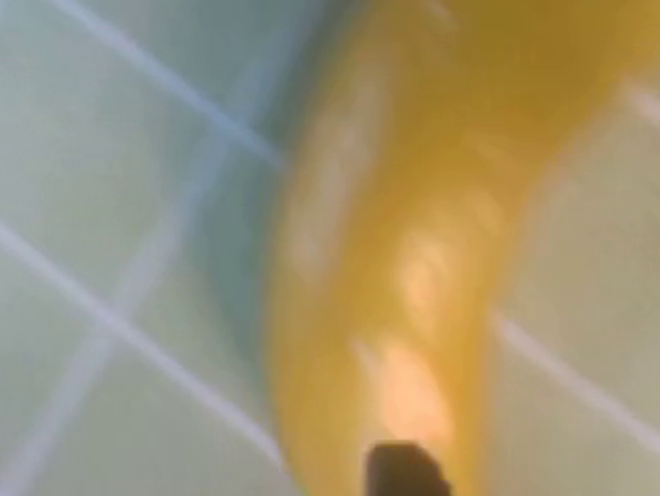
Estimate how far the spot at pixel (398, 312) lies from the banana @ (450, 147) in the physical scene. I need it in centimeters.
Roughly 2.6 cm in a straight line.
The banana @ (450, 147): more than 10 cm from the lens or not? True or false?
true
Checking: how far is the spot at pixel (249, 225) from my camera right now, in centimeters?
Depth: 21.2 cm.
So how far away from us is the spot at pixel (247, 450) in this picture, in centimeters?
It's 21.3 cm away.
